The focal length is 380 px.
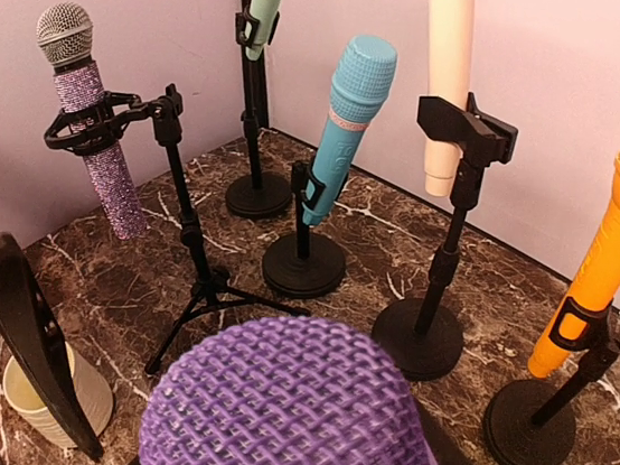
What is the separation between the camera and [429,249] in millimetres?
543

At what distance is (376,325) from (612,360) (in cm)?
26.4

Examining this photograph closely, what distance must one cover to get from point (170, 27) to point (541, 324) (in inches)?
30.56

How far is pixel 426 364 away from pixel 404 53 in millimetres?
445

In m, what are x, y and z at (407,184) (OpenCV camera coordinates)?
(0.175, -0.085, 0.668)

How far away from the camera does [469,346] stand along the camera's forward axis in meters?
0.418

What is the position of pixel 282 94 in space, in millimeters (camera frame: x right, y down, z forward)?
(-59, -298, 793)

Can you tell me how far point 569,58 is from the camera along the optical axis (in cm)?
36.8

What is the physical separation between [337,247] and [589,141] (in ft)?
1.237

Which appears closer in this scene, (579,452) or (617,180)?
(617,180)

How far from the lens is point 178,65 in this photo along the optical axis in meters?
0.668

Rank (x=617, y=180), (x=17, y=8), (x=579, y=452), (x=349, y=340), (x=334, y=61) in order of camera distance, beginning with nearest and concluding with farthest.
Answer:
(x=349, y=340)
(x=617, y=180)
(x=579, y=452)
(x=17, y=8)
(x=334, y=61)

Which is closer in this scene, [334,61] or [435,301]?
[435,301]

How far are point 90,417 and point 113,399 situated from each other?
0.170 ft

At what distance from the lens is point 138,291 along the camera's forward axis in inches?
19.06

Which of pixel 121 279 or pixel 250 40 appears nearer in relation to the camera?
pixel 250 40

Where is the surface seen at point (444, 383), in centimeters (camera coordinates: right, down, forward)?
(14.9, 16.7, 38.5)

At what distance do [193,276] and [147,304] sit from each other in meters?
0.075

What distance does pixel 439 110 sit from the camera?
0.887ft

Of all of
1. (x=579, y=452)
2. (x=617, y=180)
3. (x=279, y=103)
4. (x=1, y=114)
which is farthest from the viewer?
(x=279, y=103)

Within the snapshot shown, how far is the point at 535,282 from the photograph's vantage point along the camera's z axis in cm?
48.7

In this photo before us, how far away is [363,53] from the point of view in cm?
24.3

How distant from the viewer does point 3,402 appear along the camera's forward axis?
334 millimetres
